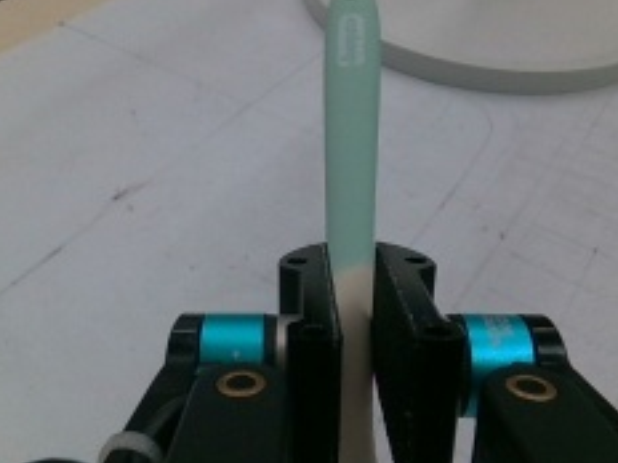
### Find the depth of the point at <155, 432>.
6.7 centimetres

### what is distance of the point at <145, 94> to the camera
27.3 centimetres

### Distance, the point at <275, 14> to the point at <155, 432>?
30.1 centimetres

### Compute the depth of the point at <275, 14> in camera coordinates.
33.0 centimetres

### the depth at the point at <395, 107>?
27.1 centimetres

